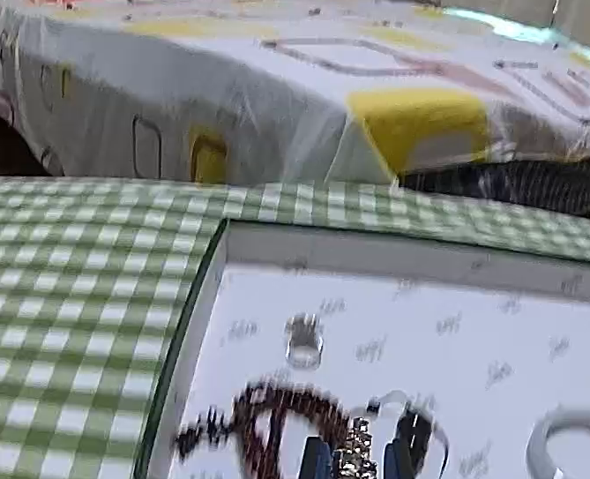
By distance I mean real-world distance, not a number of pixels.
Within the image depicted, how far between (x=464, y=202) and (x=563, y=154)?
1.302 feet

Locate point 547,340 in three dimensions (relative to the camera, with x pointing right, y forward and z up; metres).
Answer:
(0.164, 0.322, -0.062)

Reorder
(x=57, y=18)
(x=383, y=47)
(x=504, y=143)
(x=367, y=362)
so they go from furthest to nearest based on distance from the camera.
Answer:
(x=57, y=18) → (x=383, y=47) → (x=504, y=143) → (x=367, y=362)

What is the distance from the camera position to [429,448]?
9.46 inches

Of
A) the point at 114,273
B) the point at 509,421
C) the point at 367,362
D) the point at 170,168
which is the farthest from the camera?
the point at 170,168

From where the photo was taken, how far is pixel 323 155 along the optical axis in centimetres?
54.0

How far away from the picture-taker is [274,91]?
586 millimetres

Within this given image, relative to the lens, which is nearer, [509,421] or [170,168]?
[509,421]

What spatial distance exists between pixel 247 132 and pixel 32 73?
0.968 metres

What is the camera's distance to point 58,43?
112.4 cm

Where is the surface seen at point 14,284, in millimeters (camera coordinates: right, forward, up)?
(-192, 335, -24)

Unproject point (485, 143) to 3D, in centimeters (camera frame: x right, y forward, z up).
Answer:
(23.3, 64.4, 12.5)

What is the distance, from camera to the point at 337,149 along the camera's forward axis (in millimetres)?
528

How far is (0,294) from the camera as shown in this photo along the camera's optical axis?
0.325 m

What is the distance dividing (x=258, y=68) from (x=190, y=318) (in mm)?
411

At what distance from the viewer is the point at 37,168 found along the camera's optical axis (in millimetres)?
1719

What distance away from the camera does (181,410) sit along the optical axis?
24.6 centimetres

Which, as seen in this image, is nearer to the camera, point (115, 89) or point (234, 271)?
point (234, 271)

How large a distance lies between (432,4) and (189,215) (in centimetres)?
187.1

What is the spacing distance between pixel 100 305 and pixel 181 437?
4.90 inches

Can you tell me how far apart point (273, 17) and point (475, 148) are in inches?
27.96

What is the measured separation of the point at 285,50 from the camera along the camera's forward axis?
0.725m

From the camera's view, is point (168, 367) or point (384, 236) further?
point (384, 236)
